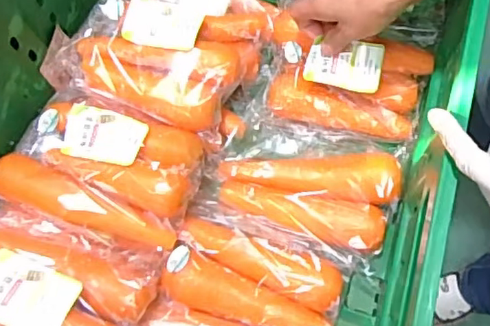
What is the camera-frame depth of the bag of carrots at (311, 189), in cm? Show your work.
Edges: (210, 162), (387, 226)
Physical size across the view ~ 19.1 cm
Size in pixels = sqrt((387 - 210)**2 + (226 - 162)**2) = 188 px
Focal length ~ 540 px
Distance from the camera = focal length * physical size / size in pixels = 540 * 19.1 / 188 = 54.9 cm
